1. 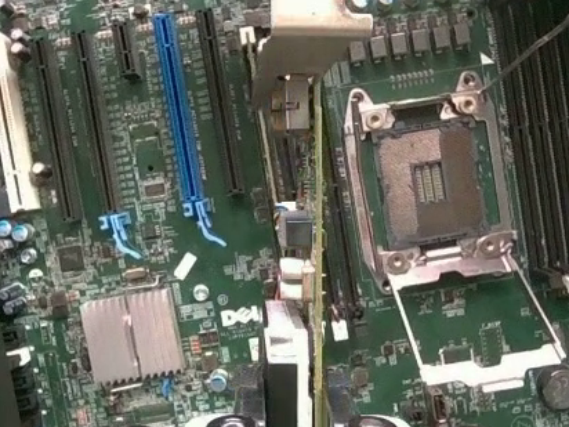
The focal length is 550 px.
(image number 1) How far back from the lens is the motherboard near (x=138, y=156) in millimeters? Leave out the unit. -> 268
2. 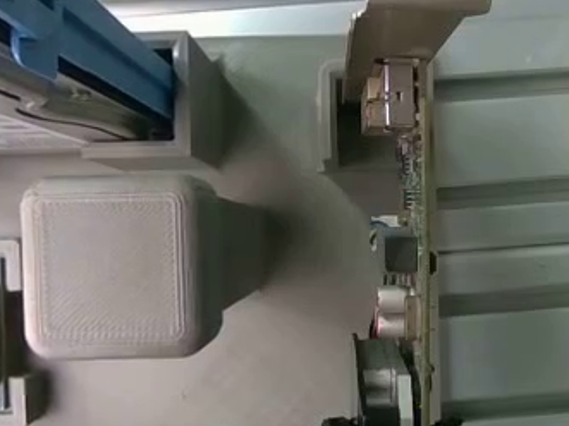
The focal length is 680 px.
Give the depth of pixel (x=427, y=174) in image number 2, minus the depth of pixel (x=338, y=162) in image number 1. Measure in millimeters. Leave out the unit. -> -123
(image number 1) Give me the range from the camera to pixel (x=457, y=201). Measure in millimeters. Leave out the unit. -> 274
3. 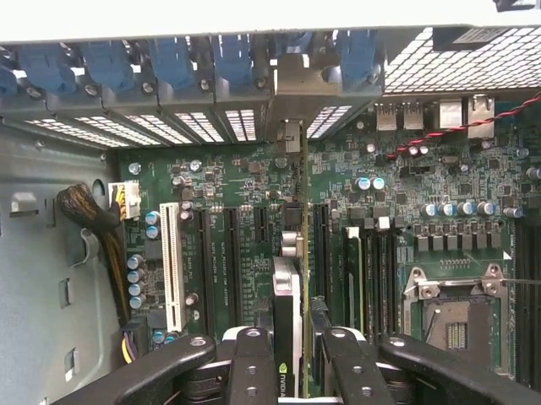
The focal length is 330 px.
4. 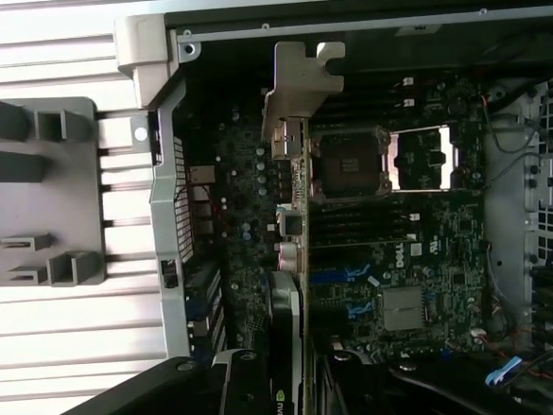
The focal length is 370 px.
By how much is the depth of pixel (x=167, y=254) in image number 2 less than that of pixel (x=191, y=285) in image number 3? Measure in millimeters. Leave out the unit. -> 125
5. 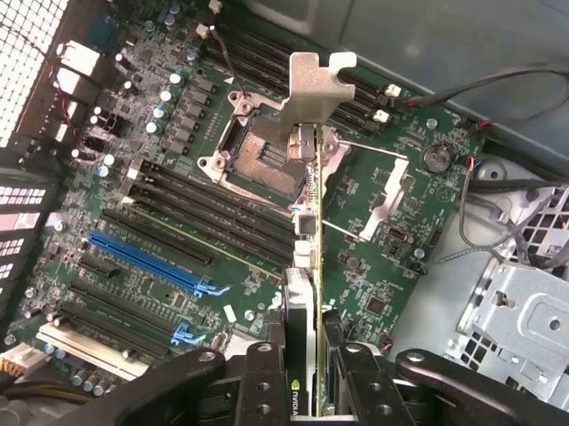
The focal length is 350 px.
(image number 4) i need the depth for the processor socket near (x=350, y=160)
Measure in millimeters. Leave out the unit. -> 391
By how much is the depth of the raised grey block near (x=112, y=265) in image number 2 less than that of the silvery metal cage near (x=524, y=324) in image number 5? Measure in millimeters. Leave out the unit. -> 86
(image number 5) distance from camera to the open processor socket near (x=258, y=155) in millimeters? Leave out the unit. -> 268
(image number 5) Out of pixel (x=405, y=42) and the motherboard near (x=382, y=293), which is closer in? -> pixel (x=405, y=42)
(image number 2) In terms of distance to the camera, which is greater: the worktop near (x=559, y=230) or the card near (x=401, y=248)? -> worktop
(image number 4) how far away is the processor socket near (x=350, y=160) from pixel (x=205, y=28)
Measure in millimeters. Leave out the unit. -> 207
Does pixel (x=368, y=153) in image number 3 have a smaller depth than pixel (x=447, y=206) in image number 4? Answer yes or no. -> Yes
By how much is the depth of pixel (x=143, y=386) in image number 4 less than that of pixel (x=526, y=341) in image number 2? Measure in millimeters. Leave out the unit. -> 155
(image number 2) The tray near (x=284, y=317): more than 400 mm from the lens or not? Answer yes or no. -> No
